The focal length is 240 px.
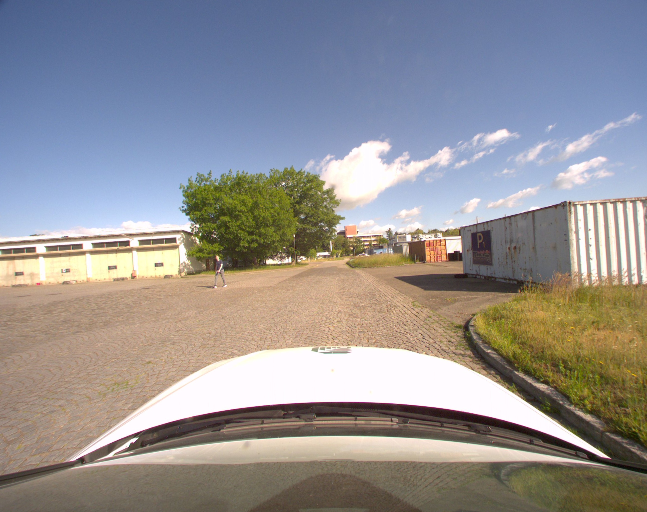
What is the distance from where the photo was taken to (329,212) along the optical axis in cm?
4350

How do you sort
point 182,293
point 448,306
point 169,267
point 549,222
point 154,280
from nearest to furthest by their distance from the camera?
point 448,306
point 549,222
point 182,293
point 154,280
point 169,267

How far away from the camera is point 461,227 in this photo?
12.7m

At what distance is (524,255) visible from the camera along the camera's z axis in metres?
8.52

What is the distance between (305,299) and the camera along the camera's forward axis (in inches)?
347

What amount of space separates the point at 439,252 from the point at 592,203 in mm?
21167

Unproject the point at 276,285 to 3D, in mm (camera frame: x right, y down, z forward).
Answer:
(-2980, 1756, 13886)

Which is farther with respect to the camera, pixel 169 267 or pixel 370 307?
pixel 169 267

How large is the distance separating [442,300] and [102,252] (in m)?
39.3

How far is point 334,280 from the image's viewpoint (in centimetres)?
1509

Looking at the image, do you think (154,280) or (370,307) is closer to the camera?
(370,307)

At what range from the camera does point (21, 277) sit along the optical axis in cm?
3070

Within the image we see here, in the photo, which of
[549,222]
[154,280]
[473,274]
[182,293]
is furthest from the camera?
[154,280]

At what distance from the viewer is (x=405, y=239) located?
6012 centimetres

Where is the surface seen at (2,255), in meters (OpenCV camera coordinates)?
(-41.75, 0.15, 31.03)

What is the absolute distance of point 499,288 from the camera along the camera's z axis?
8.43m

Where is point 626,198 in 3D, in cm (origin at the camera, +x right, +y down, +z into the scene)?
(826, -154, 671)

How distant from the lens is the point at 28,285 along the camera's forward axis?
1205 inches

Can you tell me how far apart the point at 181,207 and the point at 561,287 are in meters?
34.1

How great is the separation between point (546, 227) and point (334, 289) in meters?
7.76

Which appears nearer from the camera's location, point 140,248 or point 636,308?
point 636,308

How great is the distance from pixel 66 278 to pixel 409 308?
42564 millimetres

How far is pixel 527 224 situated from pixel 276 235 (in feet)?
86.8
